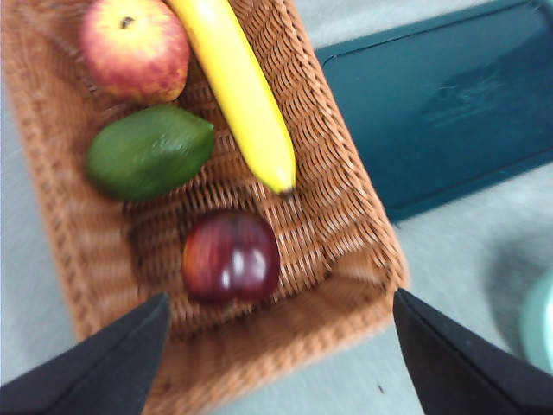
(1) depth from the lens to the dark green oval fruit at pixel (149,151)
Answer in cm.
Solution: 24.5
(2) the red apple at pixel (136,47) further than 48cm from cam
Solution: No
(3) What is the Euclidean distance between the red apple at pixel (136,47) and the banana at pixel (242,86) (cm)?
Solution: 6.9
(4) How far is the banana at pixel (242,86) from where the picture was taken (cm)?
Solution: 27.1
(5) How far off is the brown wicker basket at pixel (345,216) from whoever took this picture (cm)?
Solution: 27.2
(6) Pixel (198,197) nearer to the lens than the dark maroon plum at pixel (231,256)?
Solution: No
